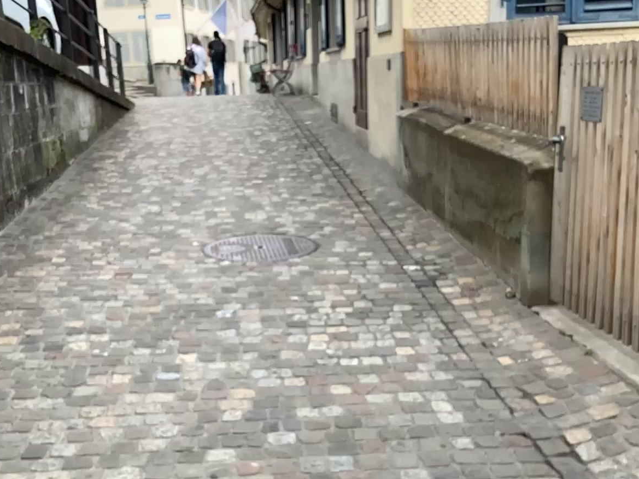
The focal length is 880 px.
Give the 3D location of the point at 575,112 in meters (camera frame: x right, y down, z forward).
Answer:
(1.13, -0.56, 3.93)

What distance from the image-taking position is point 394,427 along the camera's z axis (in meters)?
3.11

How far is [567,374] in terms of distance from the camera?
3.51 meters

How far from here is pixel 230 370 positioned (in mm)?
3613

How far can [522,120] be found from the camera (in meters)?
4.59

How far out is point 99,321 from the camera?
4.19 m

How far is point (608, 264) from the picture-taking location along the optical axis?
3.66 m

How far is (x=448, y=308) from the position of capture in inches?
173

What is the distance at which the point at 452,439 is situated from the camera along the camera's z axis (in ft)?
9.88

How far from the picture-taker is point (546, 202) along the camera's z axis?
13.6 feet

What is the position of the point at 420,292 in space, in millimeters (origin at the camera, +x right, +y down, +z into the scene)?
(534, 285, 4687)

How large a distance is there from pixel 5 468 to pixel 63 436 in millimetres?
266

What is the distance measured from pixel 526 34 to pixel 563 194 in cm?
91

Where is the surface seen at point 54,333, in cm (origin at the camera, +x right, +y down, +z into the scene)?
(-122, 43, 402)
